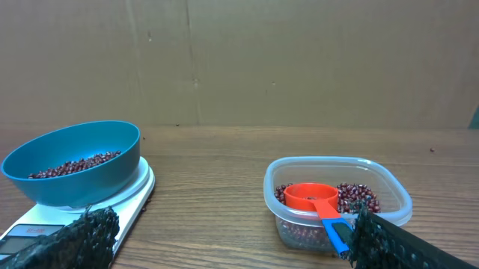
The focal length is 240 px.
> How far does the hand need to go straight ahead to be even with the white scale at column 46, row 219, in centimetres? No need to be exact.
Looks like 17cm.
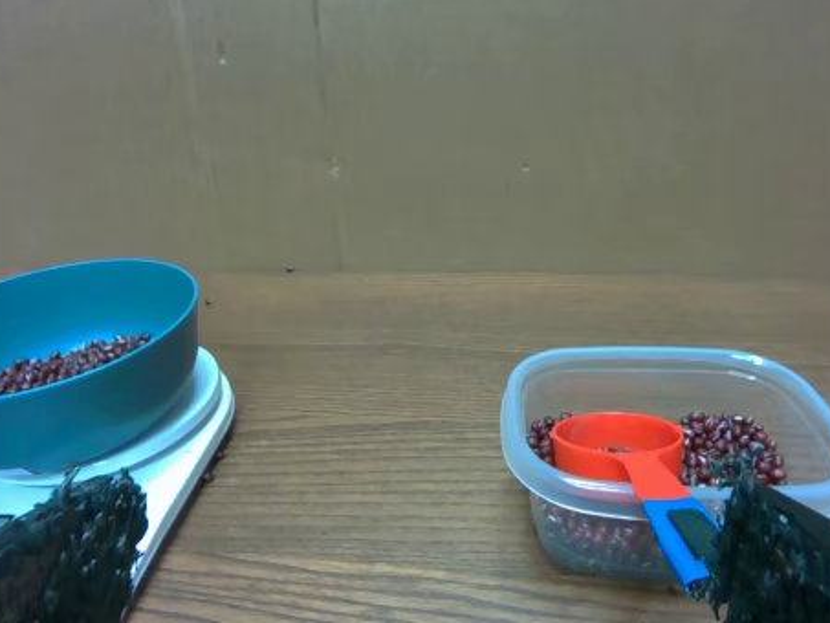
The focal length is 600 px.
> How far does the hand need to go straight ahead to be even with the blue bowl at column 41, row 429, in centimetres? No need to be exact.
Looks like 16cm.
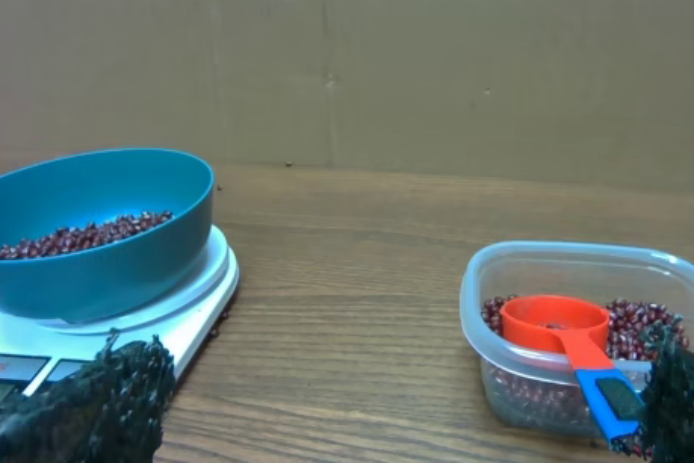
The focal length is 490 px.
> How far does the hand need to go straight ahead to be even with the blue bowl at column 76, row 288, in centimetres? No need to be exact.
Looks like 16cm.
